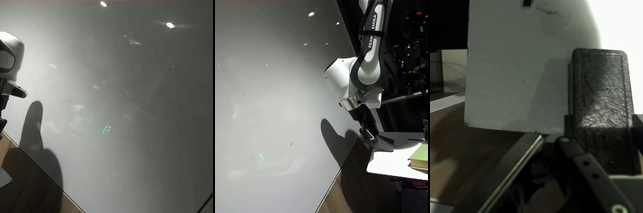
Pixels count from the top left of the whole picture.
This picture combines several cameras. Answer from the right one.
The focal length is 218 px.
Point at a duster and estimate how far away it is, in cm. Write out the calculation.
Pixel: (602, 85)
Edge pixels: (569, 115), (633, 108)
Size in the image = √((633 - 569)² + (115 - 108)²) = 64 px
Real size ≈ 5.1 cm
Distance from the camera = focal length × real size / size in the image = 218 × 5.1 / 64 = 17.4 cm
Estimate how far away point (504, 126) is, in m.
0.242
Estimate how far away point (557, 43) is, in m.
0.231
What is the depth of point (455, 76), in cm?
131.8
